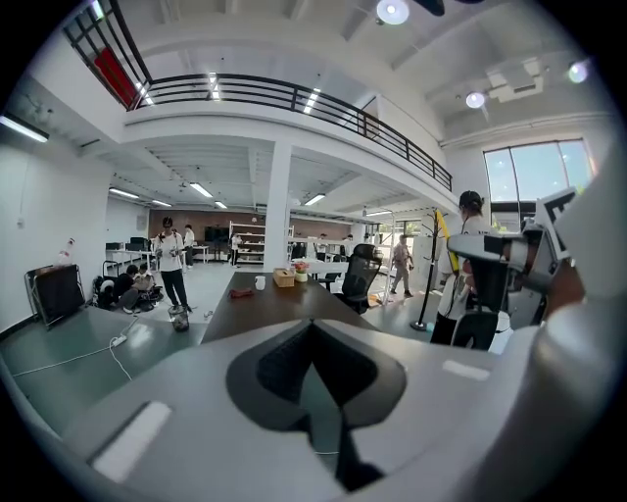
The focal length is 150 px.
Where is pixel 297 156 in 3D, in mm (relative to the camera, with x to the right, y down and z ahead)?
(-237, -1569, 2195)

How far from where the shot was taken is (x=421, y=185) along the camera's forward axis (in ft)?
8.158

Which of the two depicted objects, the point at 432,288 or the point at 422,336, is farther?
the point at 432,288

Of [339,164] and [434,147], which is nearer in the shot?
[339,164]

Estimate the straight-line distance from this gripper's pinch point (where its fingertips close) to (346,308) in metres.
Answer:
0.835

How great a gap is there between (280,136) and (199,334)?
262.3 centimetres

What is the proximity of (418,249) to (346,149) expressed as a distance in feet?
13.998

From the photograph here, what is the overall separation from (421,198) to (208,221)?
6.941 metres

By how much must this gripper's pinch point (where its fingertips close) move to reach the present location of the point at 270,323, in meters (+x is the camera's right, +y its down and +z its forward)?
(-0.201, 0.290, 0.537)

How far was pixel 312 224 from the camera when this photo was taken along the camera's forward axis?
5.293 meters

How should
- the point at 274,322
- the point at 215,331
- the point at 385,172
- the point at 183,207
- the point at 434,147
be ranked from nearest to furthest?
the point at 215,331 → the point at 274,322 → the point at 385,172 → the point at 434,147 → the point at 183,207

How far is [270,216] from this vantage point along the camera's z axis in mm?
1578

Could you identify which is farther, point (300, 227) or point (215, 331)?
point (300, 227)

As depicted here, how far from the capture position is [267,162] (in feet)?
8.024

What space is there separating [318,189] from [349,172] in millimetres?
1286

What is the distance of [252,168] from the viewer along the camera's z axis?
2335mm

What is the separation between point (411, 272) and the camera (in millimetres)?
4499

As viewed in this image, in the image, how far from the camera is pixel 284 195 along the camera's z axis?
1601mm

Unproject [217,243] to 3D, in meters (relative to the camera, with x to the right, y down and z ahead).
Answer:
(-3.663, -0.286, 5.212)

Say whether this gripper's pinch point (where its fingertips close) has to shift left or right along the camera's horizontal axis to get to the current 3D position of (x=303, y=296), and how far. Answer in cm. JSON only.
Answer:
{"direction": "left", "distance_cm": 6.7}

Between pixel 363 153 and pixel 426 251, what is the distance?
156.54 inches

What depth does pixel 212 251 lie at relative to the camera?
5.335m

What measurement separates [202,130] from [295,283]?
1979 mm

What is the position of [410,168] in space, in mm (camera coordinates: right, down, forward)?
(1837, -1535, 2219)

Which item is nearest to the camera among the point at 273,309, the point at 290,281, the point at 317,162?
the point at 273,309

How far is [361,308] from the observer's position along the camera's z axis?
135.2 cm

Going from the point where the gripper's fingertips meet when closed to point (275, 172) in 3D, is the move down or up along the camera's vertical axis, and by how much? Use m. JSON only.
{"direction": "up", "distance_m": 0.949}
